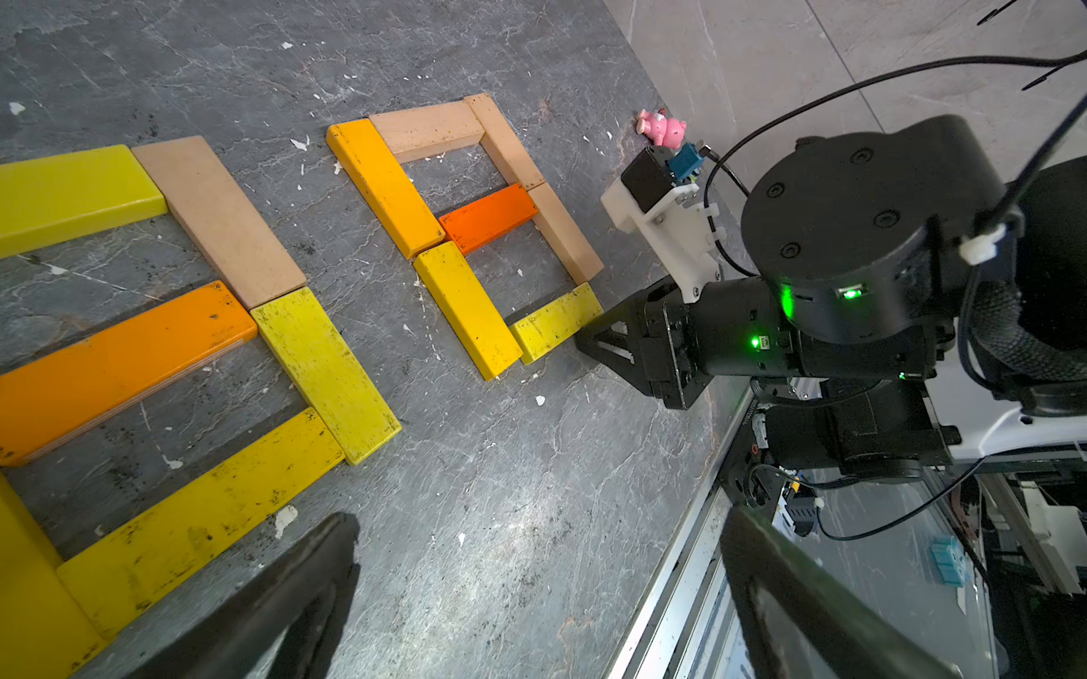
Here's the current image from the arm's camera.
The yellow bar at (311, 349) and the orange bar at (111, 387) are 7 cm apart.
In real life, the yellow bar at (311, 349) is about 9 cm long.
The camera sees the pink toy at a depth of 49 cm.
